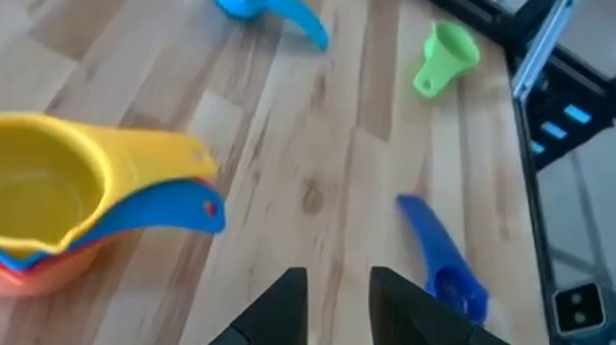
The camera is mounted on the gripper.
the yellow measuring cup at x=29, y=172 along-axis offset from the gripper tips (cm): 14
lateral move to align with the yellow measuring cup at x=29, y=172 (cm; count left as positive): 15
